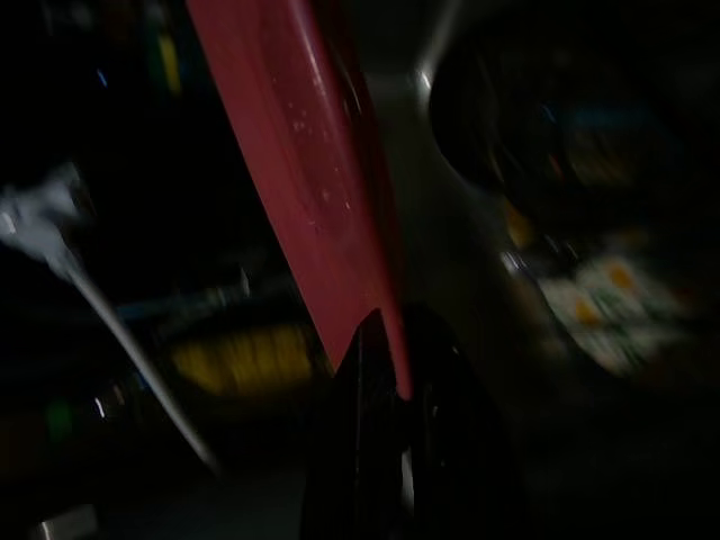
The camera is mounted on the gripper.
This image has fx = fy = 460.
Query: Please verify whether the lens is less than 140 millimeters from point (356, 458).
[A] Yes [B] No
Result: A
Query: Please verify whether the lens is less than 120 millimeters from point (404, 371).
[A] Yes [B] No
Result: A
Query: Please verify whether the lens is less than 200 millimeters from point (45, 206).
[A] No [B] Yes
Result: A
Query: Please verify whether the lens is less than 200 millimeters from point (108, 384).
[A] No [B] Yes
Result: A
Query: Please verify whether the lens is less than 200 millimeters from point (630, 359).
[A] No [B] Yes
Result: A
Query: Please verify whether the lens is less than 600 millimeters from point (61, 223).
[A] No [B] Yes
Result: B
